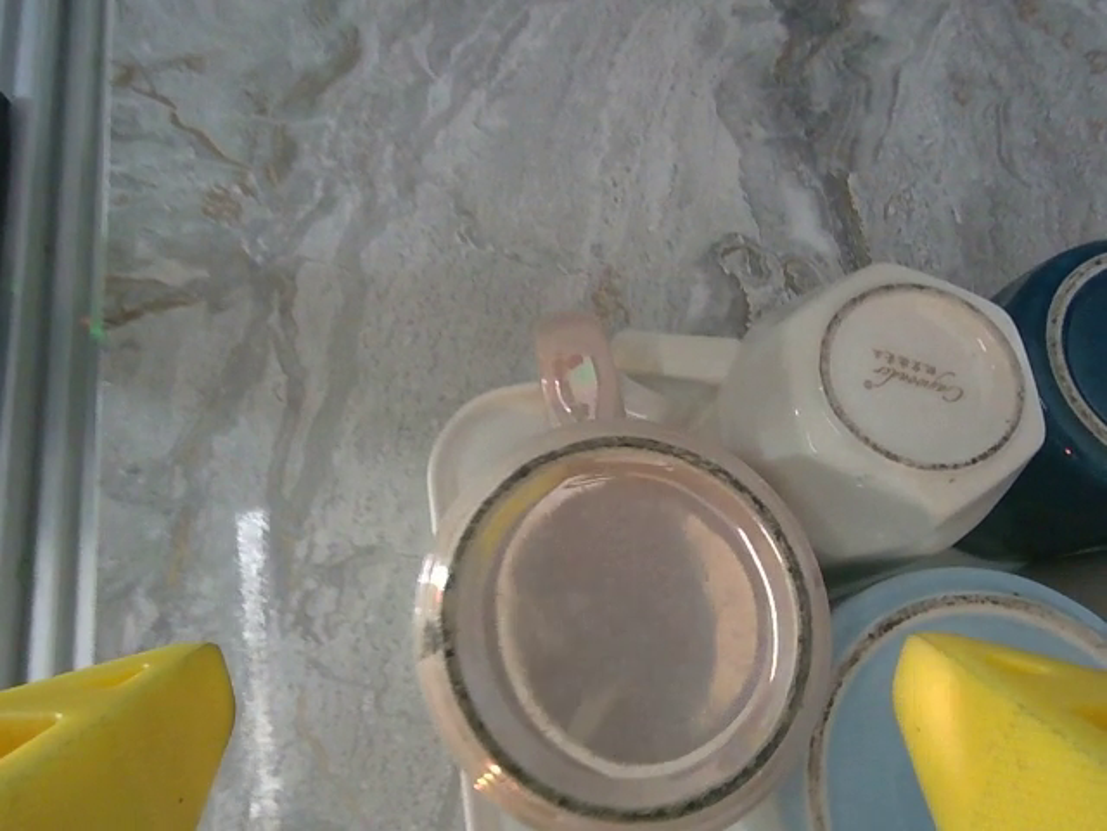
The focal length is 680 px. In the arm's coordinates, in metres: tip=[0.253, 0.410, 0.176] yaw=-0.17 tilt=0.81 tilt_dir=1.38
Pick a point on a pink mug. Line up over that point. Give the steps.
Pink mug: pixel (620, 632)
Going straight down, the gripper lands at: (558, 674)
Offset right in the image ≈ 0.012 m
Offset up in the image ≈ 0.007 m
Image right, in the arm's axes = (cos(yaw), sin(yaw)) = (cos(-0.17), sin(-0.17)) = (0.986, -0.169)
Image up, in the arm's axes = (-sin(yaw), cos(yaw)) = (0.169, 0.986)
Move = offset right × image right + offset up × image up = 0.012 × (0.986, -0.169) + 0.007 × (0.169, 0.986) = (0.013, 0.005) m
New position = tip + move = (0.253, 0.410) + (0.013, 0.005) = (0.266, 0.415) m
Length of the move = √(0.013² + 0.005²) = 0.014 m
Already lined up (within 0.02 m)? 0.014 < 0.02, so yes
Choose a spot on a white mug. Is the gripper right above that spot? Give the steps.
White mug: pixel (883, 409)
Going straight down, the gripper lands at: (558, 674)
Offset right in the image ≈ 0.074 m
Offset up in the image ≈ 0.054 m
Image right, in the arm's axes = (cos(yaw), sin(yaw)) = (cos(-0.17), sin(-0.17)) = (0.986, -0.169)
Image up, in the arm's axes = (-sin(yaw), cos(yaw)) = (0.169, 0.986)
Move = offset right × image right + offset up × image up = 0.074 × (0.986, -0.169) + 0.054 × (0.169, 0.986) = (0.082, 0.041) m
New position = tip + move = (0.253, 0.410) + (0.082, 0.041) = (0.335, 0.451) m
Length of the move = √(0.082² + 0.041²) = 0.092 m
Lined up (within 0.02 m)? 0.092 ≥ 0.02, so no
